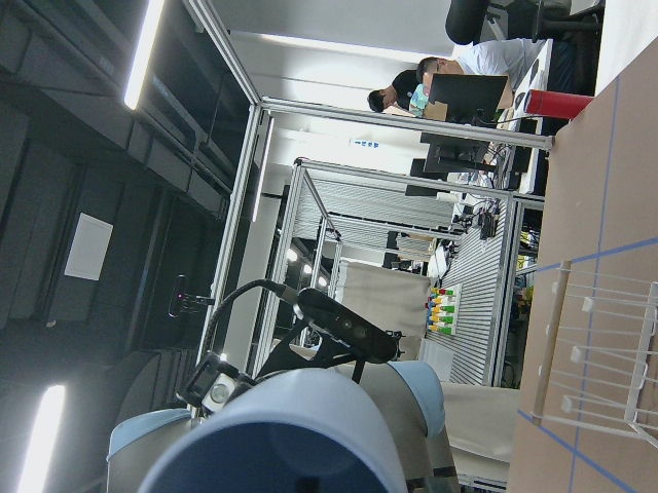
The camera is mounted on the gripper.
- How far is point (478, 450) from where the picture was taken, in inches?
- Somewhere near 64.0 inches.
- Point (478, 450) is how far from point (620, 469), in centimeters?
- roughly 93.1 centimeters
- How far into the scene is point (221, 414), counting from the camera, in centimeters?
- Maybe 14.6 centimeters.
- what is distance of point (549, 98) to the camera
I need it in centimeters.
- I'd say 127.1 centimeters.
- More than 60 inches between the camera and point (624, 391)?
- No
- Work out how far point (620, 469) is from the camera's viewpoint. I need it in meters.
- I'd estimate 0.760 meters.
